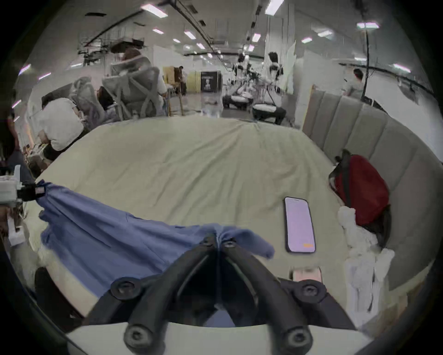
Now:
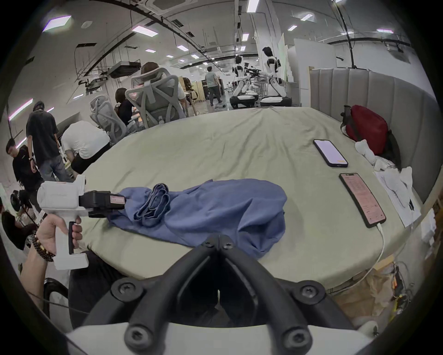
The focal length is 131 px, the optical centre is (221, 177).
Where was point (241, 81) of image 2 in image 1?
[238, 81]
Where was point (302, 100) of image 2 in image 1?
[296, 115]
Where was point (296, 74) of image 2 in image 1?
[297, 87]
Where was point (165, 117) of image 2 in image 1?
[140, 112]
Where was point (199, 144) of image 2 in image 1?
[143, 173]
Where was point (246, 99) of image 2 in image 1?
[239, 101]
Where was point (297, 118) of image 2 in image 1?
[279, 148]
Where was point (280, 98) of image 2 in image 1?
[274, 107]
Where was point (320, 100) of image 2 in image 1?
[315, 125]
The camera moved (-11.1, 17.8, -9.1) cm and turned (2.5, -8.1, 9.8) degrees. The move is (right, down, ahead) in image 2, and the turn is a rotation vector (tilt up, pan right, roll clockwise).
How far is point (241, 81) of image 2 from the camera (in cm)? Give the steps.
In image 1: (238, 81)
Lens distortion: too large to triangulate
Depth ~ 294.9 cm
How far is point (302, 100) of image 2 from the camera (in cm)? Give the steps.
In image 1: (296, 115)
Lens distortion: too large to triangulate
Depth ~ 224.8 cm
